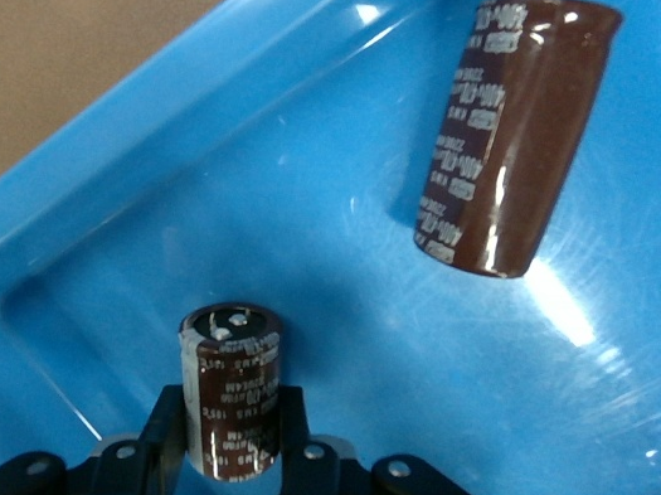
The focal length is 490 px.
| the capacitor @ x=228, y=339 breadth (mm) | 26 |
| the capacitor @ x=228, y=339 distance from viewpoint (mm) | 129 |
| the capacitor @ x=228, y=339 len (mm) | 51 |
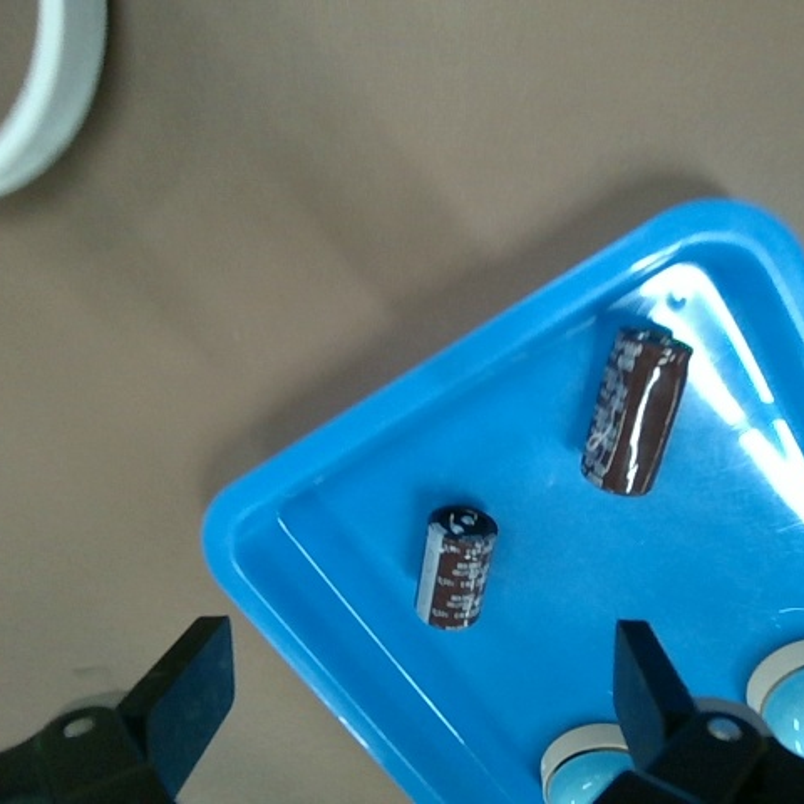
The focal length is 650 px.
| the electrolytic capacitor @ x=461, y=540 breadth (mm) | 27 |
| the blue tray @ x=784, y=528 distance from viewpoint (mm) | 286 |
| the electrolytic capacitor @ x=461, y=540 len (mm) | 53 |
